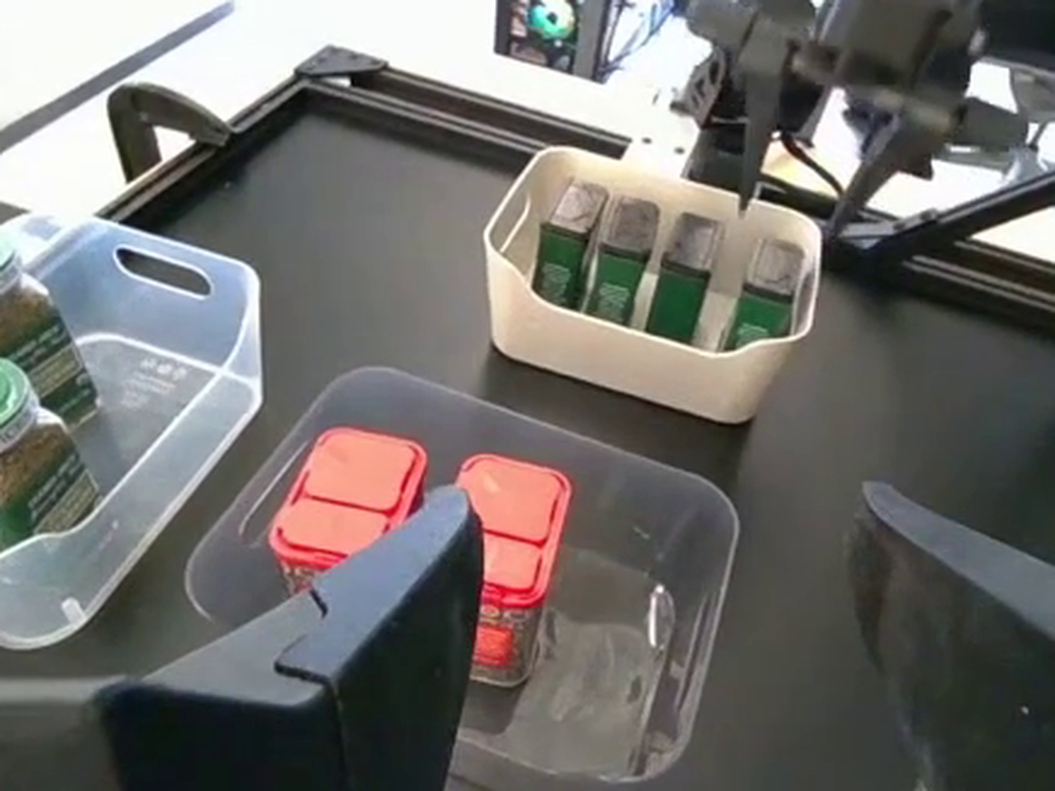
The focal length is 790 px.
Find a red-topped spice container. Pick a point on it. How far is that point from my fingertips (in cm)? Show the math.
Where the fingertips would meet: pixel (663, 529), depth ~ 11.0 cm
Red-topped spice container: pixel (354, 494), depth ~ 31.5 cm
Ahead = object depth - fingertip depth = 31.5 - 11.0 = 20.5 cm
Right of the fingertips ~ -10.5 cm
Down from the fingertips ~ 2.2 cm
Distance = sqrt(ahead**2 + right**2 + down**2) = sqrt(20.5**2 + (-10.5)**2 + 2.2**2) = 23.1 cm
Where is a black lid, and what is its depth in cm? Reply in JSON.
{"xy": [698, 231], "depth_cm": 48.4}
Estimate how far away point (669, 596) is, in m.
0.39
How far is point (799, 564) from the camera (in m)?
0.43
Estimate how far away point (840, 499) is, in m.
0.47
